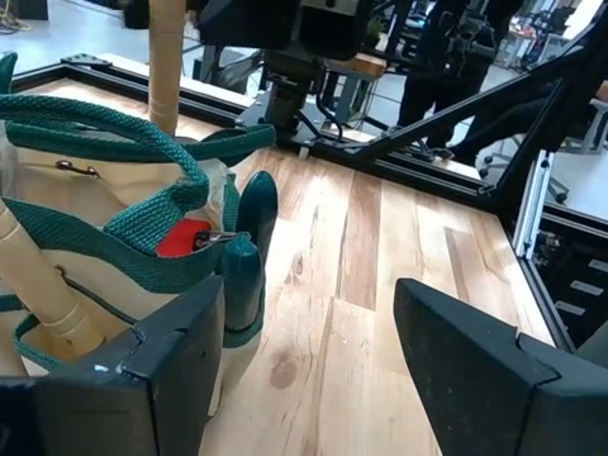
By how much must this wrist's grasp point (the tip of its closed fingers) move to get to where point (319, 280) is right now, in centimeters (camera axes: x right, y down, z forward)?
(1.3, 3.2, 29.6)

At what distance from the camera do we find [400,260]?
18.83 inches

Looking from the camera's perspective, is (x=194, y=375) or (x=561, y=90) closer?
(x=194, y=375)

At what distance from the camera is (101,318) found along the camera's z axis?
0.16m

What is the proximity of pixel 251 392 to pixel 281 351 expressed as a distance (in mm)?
46

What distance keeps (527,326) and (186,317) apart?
0.45 m

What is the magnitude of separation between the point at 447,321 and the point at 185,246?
0.318 feet

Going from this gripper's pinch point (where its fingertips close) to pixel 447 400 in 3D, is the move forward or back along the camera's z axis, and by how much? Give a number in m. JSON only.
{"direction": "back", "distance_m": 0.028}

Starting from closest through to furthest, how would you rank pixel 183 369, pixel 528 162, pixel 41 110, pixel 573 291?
pixel 183 369, pixel 41 110, pixel 528 162, pixel 573 291

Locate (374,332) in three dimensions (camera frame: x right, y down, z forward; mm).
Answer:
(61, 93, 368)

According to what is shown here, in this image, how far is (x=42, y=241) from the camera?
14.1cm

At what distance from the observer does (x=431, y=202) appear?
0.64m

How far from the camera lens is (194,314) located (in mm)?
80

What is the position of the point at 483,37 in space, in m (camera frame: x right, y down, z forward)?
(0.678, -0.725, 1.611)

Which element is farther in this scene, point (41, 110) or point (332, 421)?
point (332, 421)

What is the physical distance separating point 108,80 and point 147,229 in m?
0.63

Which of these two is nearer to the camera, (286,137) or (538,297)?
(538,297)

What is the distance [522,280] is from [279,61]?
433 millimetres

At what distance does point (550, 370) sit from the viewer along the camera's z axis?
0.06 metres

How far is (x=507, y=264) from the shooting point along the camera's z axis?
0.54 metres

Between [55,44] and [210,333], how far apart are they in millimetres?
4281

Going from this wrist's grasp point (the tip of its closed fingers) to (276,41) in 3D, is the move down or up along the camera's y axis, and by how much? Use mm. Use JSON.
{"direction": "up", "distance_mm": 130}

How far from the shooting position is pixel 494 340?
7.3cm

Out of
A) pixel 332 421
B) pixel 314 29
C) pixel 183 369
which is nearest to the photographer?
pixel 183 369

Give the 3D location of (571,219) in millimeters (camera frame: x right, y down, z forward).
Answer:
(423, -13, 680)

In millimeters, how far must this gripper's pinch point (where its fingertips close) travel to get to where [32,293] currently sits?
102

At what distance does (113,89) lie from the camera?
656 mm
